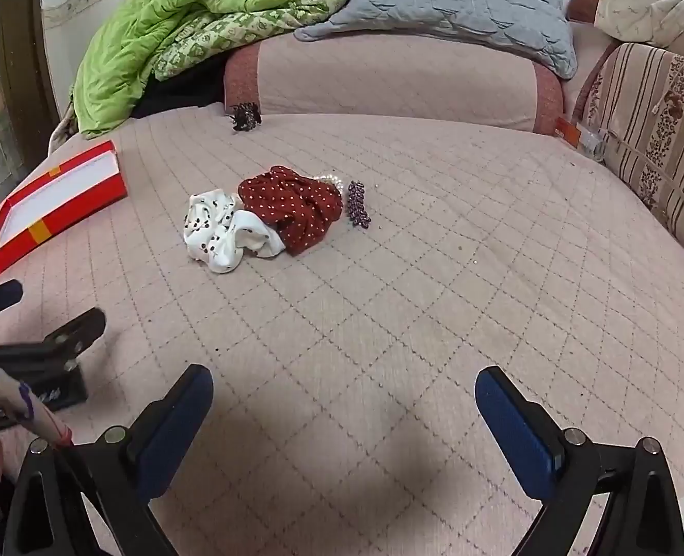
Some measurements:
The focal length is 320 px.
Looking at pixel [323, 547] and pixel [95, 410], the one further back is pixel [95, 410].
The depth at pixel [267, 223] is 23.8 cm.
Between pixel [179, 338] and pixel [472, 525], the distance is 21.4 cm.
The camera sees pixel [171, 120] at a depth of 56.2 cm.
Pixel [503, 313] sits 21.8 cm from the camera.
As the crow flies, pixel [171, 120] to pixel [95, 410] is 63.4 cm.
The distance from the camera to pixel [472, 525] is 11.6 cm.
